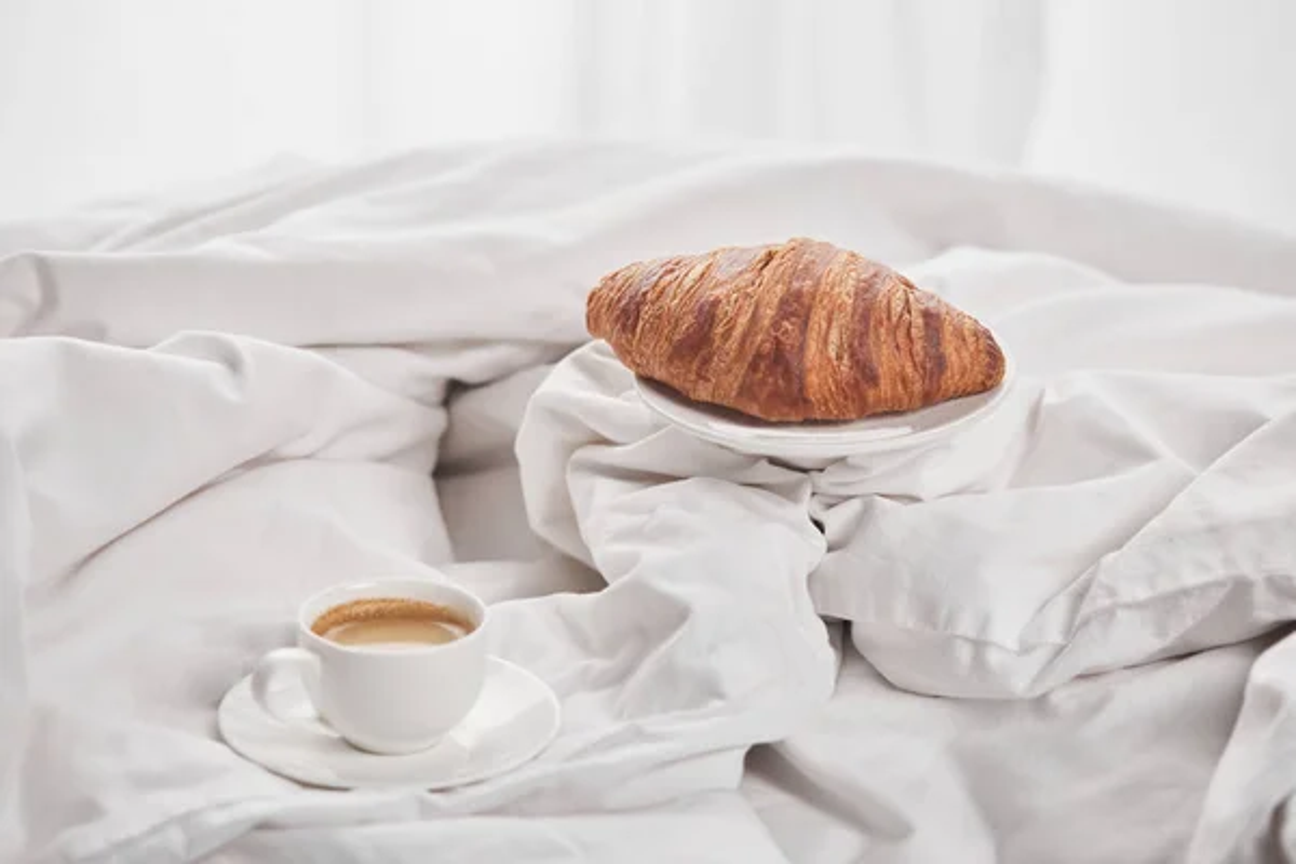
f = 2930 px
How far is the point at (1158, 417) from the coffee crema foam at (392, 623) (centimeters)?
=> about 36.0 cm
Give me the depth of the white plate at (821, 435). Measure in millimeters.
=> about 1103 mm
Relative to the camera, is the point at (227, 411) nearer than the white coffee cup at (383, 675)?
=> nope
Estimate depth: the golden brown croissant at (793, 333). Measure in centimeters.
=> about 111.0 cm
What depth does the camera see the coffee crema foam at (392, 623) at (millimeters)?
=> about 1039 mm
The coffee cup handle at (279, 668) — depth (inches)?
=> about 40.4 in
